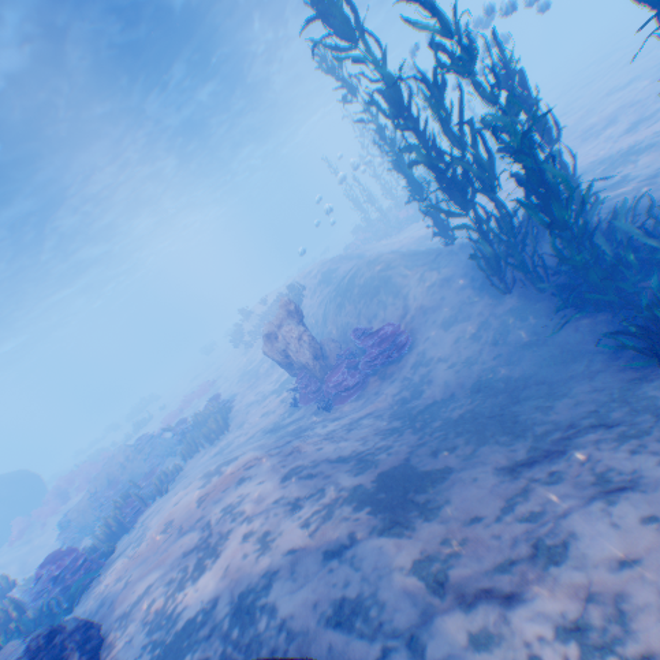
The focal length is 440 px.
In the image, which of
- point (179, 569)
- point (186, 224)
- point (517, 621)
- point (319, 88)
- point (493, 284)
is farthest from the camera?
point (186, 224)

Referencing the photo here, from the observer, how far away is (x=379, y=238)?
2956 cm

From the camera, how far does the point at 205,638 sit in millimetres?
4613

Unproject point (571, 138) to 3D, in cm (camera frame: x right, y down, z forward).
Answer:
(1031, -807, 1979)

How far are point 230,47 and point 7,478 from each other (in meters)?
30.0

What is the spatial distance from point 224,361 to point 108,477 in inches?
552

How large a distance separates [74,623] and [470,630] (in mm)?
6000

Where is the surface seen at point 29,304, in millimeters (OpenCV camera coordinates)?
(-23953, -1931, 34277)

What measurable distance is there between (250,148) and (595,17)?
237 feet

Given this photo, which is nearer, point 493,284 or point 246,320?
point 493,284

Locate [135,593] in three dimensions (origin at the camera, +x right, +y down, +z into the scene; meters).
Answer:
(-3.08, 4.19, 6.51)

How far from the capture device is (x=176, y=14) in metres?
16.5

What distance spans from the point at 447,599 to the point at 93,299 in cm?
5765

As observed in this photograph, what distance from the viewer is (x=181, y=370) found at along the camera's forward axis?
1954 inches

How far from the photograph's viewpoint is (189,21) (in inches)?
687

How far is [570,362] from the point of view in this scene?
716 cm

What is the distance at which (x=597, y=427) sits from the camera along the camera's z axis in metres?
5.09

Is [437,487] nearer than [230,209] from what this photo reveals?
Yes

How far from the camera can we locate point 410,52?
18276 mm

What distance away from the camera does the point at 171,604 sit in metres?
5.63

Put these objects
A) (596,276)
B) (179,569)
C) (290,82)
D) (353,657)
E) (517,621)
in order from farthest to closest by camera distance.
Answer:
(290,82), (596,276), (179,569), (353,657), (517,621)

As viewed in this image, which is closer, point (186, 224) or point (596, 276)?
point (596, 276)

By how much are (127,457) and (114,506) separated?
6.60m
